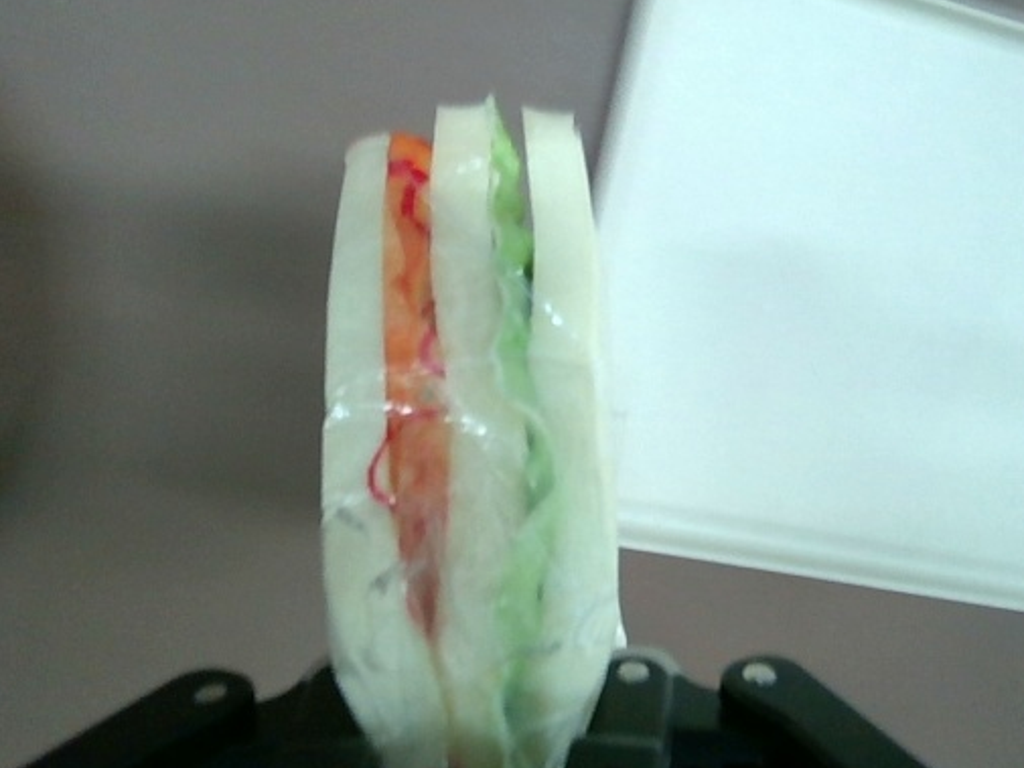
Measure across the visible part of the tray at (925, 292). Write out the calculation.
Physical size ≈ 27.6 cm
Opposite edges: (890, 588), (983, 10)
Apparent size = √((983 - 890)² + (588 - 10)²) = 585 px
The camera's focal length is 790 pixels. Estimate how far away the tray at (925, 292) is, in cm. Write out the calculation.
Distance from the camera = focal length · physical size / apparent size = 790 · 27.6 / 585 = 37.3 cm
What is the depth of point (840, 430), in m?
0.371
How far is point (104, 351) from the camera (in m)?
0.327
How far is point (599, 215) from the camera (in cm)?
34.1
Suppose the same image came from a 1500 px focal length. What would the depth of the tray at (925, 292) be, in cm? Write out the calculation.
Distance from the camera = focal length · physical size / apparent size = 1500 · 27.6 / 585 = 70.8 cm
